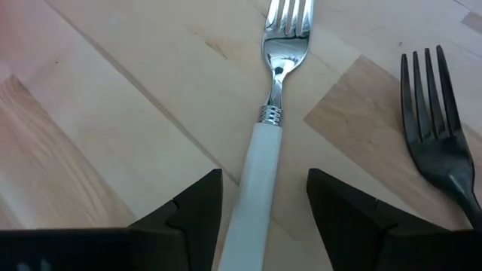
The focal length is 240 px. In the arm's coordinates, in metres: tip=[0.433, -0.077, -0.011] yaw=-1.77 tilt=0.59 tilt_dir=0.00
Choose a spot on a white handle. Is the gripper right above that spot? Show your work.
White handle: pixel (245, 243)
Going straight down, the gripper lands at: (266, 180)
Error right in the picture ≈ -0.008 m
Error up in the picture ≈ -0.024 m
Picture right, in the arm's axes = (cos(yaw), sin(yaw)) = (cos(-1.77), sin(-1.77)) = (-0.198, -0.980)
Picture up, in the arm's axes = (-sin(yaw), cos(yaw)) = (0.980, -0.198)
Move = error right × picture right + error up × picture up = -0.008 × (-0.198, -0.980) + (-0.024) × (0.980, -0.198) = (-0.022, 0.013) m
New position = tip + move = (0.433, -0.077) + (-0.022, 0.013) = (0.411, -0.064) m
Length of the move = √((-0.022)² + 0.013²) = 0.026 m
Lined up (within 0.02 m)? 0.026 ≥ 0.02, so no
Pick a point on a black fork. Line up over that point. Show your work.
Black fork: pixel (437, 145)
Going straight down, the gripper lands at: (266, 180)
Error right in the picture ≈ 0.066 m
Error up in the picture ≈ 0.011 m
Picture right, in the arm's axes = (cos(yaw), sin(yaw)) = (cos(-1.77), sin(-1.77)) = (-0.198, -0.980)
Picture up, in the arm's axes = (-sin(yaw), cos(yaw)) = (0.980, -0.198)
Move = error right × picture right + error up × picture up = 0.066 × (-0.198, -0.980) + 0.011 × (0.980, -0.198) = (-0.002, -0.067) m
New position = tip + move = (0.433, -0.077) + (-0.002, -0.067) = (0.431, -0.144) m
Length of the move = √((-0.002)² + (-0.067)²) = 0.067 m
Lined up before the move (within 0.02 m)? 0.067 ≥ 0.02, so no
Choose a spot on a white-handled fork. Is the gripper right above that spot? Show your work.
White-handled fork: pixel (287, 34)
Going straight down, the gripper lands at: (266, 180)
Error right in the picture ≈ 0.011 m
Error up in the picture ≈ 0.065 m
Picture right, in the arm's axes = (cos(yaw), sin(yaw)) = (cos(-1.77), sin(-1.77)) = (-0.198, -0.980)
Picture up, in the arm's axes = (-sin(yaw), cos(yaw)) = (0.980, -0.198)
Move = error right × picture right + error up × picture up = 0.011 × (-0.198, -0.980) + 0.065 × (0.980, -0.198) = (0.062, -0.024) m
New position = tip + move = (0.433, -0.077) + (0.062, -0.024) = (0.495, -0.101) m
Length of the move = √(0.062² + (-0.024)²) = 0.066 m
Lined up (within 0.02 m)? 0.066 ≥ 0.02, so no
